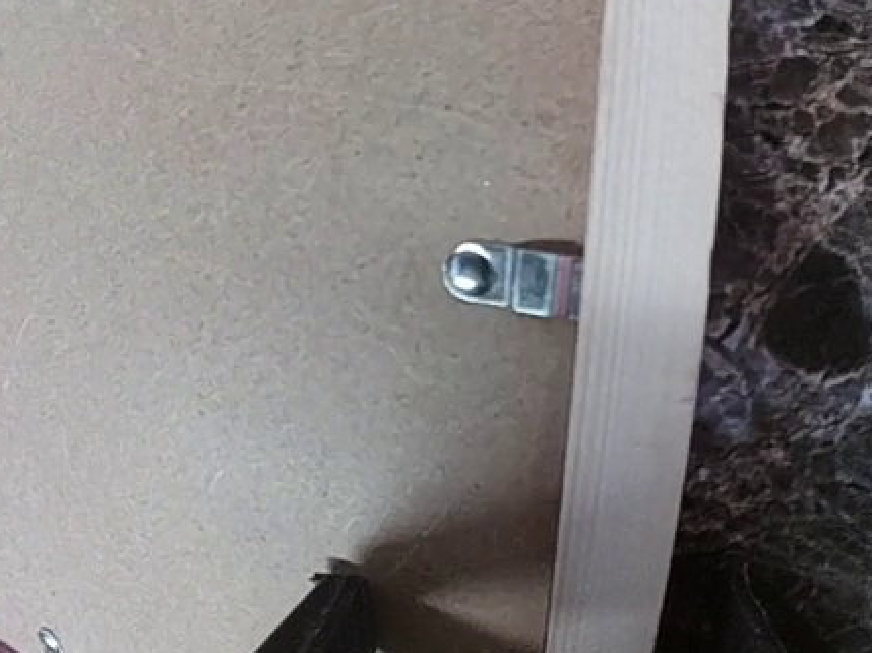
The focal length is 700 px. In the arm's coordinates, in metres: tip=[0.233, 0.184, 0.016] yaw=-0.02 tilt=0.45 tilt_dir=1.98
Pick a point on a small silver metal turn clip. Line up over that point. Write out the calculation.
Small silver metal turn clip: pixel (529, 279)
Where the gripper would land: (543, 609)
Gap right in the image ≈ -0.002 m
Gap up in the image ≈ 0.049 m
Image right, in the arm's axes = (cos(yaw), sin(yaw)) = (cos(-0.02), sin(-0.02)) = (1.000, -0.020)
Image up, in the arm's axes = (-sin(yaw), cos(yaw)) = (0.020, 1.000)
Move = gap right × image right + gap up × image up = -0.002 × (1.000, -0.020) + 0.049 × (0.020, 1.000) = (-0.001, 0.049) m
Target = tip + move = (0.233, 0.184) + (-0.001, 0.049) = (0.232, 0.233) m
Distance to move = √((-0.001)² + 0.049²) = 0.049 m
Lined up already (within 0.02 m)? 0.049 ≥ 0.02, so no
